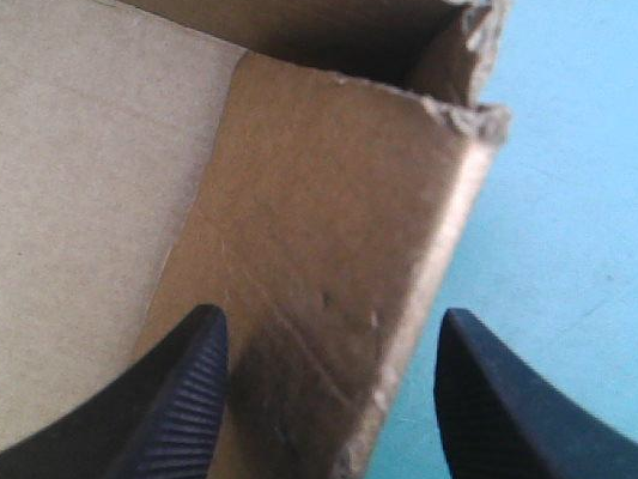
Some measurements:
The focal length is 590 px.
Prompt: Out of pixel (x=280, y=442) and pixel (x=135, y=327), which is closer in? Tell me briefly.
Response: Pixel (x=280, y=442) and pixel (x=135, y=327) differ in depth, and the closer of them is pixel (x=280, y=442).

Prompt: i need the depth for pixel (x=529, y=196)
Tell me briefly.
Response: In camera coordinates, pixel (x=529, y=196) has a depth of 187 mm.

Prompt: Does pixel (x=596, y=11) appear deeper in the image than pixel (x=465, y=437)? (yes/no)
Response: Yes.

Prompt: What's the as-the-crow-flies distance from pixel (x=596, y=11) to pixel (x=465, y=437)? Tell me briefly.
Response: Taking depth into account, pixel (x=596, y=11) and pixel (x=465, y=437) are 138 mm apart.

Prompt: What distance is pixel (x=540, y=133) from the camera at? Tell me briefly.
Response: The camera is separated from pixel (x=540, y=133) by 183 mm.

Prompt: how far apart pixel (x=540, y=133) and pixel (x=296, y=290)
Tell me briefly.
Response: The distance from pixel (x=540, y=133) to pixel (x=296, y=290) is 110 mm.

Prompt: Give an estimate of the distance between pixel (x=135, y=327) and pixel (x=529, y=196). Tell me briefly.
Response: The vector from pixel (x=135, y=327) to pixel (x=529, y=196) has a length of 133 mm.

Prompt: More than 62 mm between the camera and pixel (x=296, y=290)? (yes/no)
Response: Yes.

